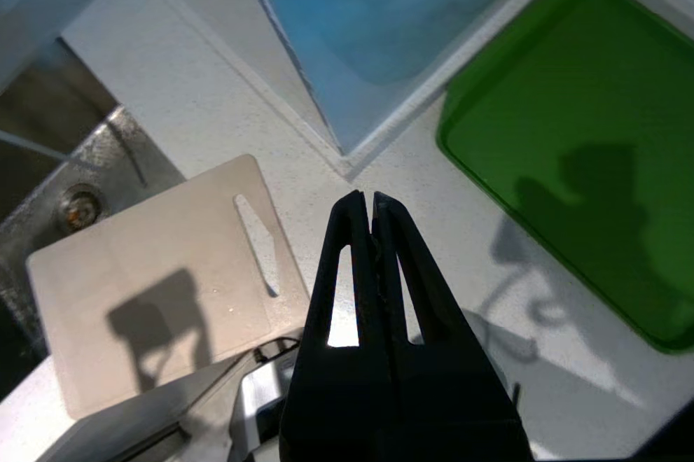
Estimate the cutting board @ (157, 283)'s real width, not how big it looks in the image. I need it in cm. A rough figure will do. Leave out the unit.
26
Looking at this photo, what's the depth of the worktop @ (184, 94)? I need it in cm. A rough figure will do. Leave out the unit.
72
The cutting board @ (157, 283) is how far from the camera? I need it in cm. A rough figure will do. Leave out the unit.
64
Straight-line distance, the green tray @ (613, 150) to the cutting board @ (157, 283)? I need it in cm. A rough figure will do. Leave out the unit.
63
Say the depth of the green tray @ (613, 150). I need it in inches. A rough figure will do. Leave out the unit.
22
